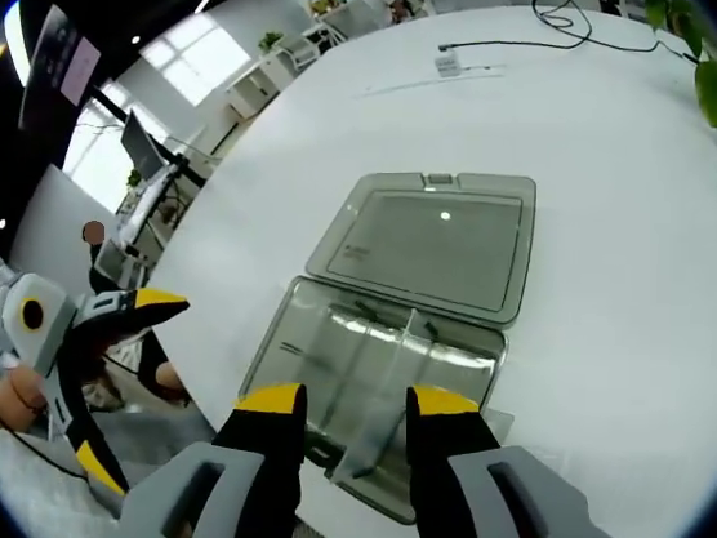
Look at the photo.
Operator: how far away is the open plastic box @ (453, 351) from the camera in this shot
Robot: 6.8in
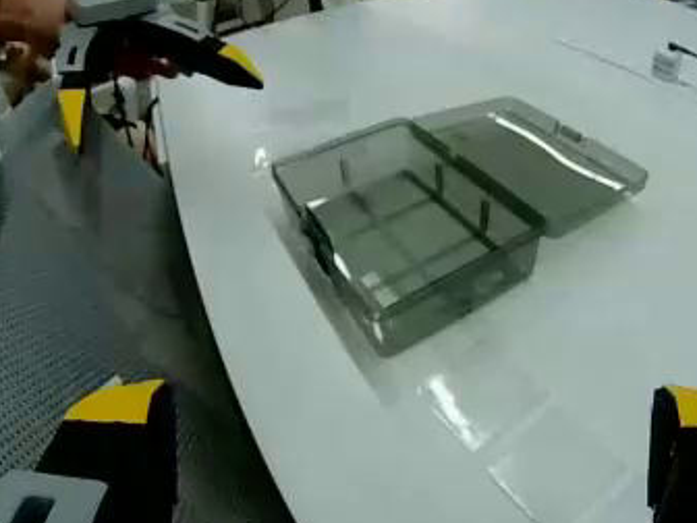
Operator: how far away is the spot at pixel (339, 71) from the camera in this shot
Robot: 21.7in
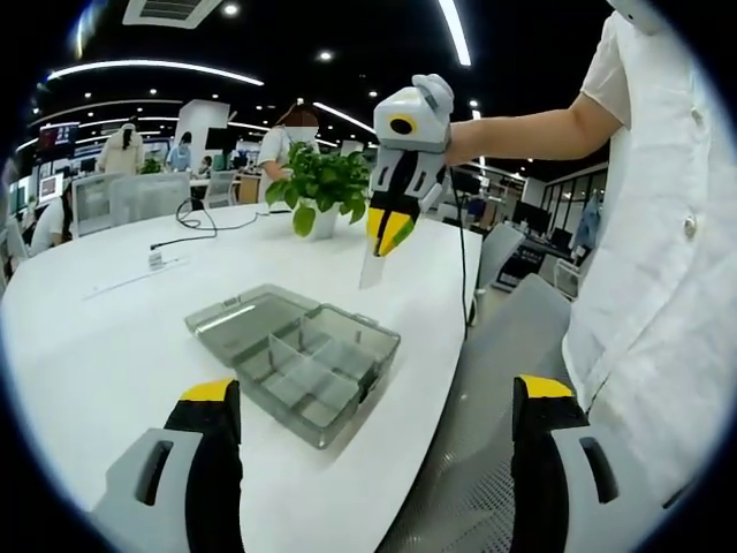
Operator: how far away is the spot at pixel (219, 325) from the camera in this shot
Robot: 10.3in
